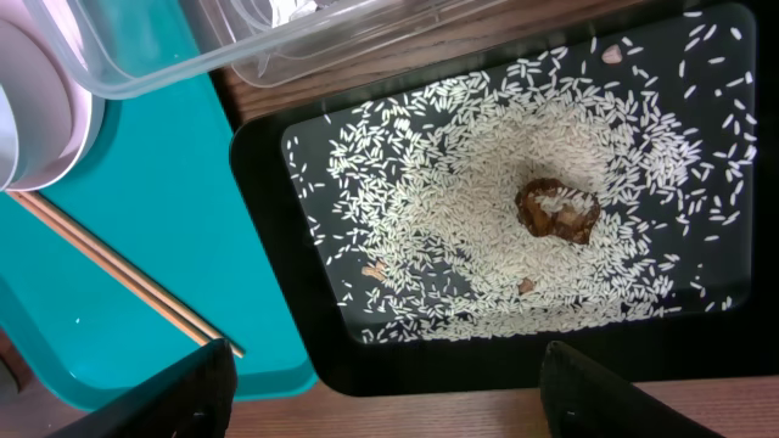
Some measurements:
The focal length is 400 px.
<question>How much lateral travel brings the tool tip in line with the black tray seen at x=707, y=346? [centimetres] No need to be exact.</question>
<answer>Around 18 cm to the right.</answer>
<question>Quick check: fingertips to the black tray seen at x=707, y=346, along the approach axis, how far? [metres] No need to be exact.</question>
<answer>Approximately 0.10 m.</answer>
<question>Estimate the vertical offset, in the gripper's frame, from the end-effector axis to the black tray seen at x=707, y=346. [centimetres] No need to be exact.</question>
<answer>The gripper should go 9 cm down.</answer>
